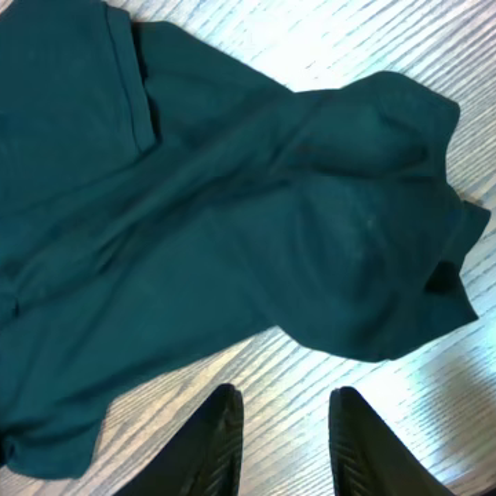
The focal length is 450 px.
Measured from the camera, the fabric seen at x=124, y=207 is 348 mm away.
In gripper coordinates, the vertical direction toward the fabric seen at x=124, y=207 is down.
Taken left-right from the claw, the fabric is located 126 mm to the left.
